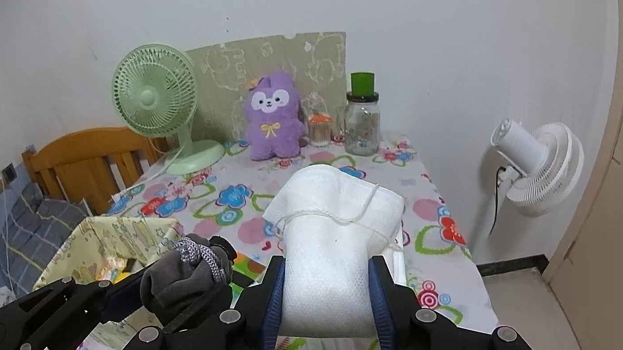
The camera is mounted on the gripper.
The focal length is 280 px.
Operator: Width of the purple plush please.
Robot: Maybe 4.9 inches.
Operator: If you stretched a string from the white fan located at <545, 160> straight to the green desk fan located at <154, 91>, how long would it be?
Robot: 37.0 inches or so.
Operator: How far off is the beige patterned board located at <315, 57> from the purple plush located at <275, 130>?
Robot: Around 8.7 inches.
